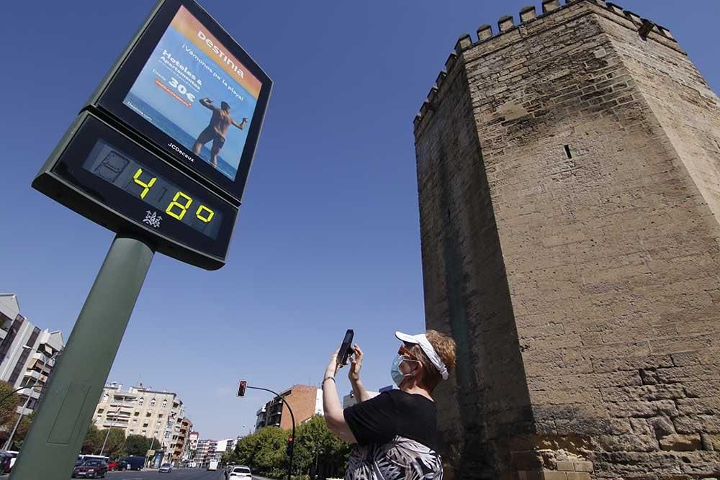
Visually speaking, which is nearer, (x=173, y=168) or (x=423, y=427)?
(x=423, y=427)

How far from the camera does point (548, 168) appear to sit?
21.8ft

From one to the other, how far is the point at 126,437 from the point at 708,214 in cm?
8932

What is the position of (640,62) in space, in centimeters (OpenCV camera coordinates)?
(541, -343, 715)

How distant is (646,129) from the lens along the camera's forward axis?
6.11 metres

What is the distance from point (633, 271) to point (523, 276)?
4.78 ft

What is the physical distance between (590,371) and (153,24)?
635cm

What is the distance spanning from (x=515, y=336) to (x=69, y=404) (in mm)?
5425

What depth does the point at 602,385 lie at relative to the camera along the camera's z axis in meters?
4.87

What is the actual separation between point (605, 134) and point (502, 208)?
2092 mm

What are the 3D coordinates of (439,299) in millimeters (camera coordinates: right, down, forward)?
(1752, 1316, 8156)

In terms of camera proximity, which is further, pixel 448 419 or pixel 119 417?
pixel 119 417

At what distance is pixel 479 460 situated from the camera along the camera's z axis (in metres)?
5.94

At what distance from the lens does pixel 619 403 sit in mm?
4707

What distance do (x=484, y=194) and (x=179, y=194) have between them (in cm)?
578

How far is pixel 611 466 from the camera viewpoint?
4.48m

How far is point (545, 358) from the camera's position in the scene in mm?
5297

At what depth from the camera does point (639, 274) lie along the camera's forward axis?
17.1ft

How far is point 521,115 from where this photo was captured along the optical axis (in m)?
7.40

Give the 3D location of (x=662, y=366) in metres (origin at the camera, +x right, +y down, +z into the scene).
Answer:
(3.80, 1.59, 4.66)

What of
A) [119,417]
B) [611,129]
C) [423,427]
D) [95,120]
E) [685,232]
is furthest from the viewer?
[119,417]

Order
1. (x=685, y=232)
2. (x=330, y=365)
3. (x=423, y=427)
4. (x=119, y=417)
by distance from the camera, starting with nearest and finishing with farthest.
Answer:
(x=423, y=427) < (x=330, y=365) < (x=685, y=232) < (x=119, y=417)

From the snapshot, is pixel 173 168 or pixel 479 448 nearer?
pixel 173 168
